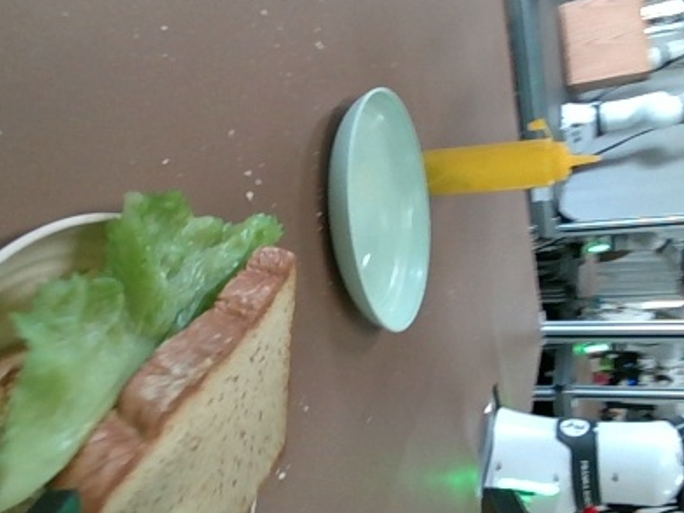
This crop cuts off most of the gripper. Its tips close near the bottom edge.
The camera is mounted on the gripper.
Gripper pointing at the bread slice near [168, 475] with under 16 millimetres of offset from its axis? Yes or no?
No.
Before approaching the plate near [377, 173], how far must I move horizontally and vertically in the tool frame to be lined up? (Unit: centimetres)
It's 5.4 centimetres right and 8.8 centimetres up.
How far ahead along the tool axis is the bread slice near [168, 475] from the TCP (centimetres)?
Roughly 4.2 centimetres.
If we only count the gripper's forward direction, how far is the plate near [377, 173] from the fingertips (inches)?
I'd say 17.1 inches.
